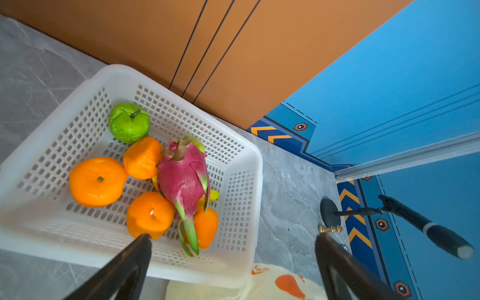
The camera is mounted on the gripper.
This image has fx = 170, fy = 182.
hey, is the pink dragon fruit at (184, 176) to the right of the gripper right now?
no
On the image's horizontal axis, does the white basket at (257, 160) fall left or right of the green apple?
right
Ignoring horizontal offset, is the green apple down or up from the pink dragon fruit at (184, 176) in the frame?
up
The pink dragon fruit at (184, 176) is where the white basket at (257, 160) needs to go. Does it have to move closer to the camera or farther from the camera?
closer
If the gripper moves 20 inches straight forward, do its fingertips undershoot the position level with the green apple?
no
